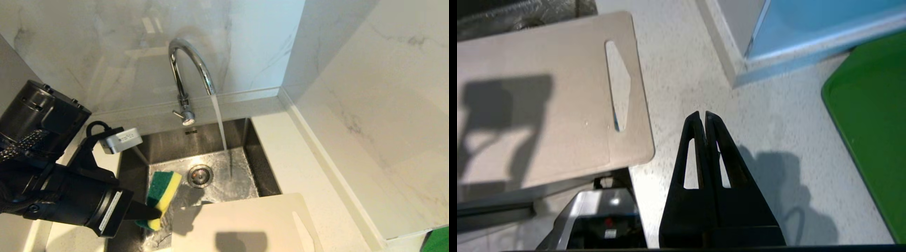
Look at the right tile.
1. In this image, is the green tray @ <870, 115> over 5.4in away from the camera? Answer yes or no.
Yes.
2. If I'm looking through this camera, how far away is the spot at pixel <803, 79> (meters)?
Roughly 0.352m.
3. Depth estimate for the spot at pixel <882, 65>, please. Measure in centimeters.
Roughly 34.8cm.
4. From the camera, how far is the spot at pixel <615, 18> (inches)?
Roughly 15.3in.
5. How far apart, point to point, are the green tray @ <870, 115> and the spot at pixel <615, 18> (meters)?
Roughly 0.435m.
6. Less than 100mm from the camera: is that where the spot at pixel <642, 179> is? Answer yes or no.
No.
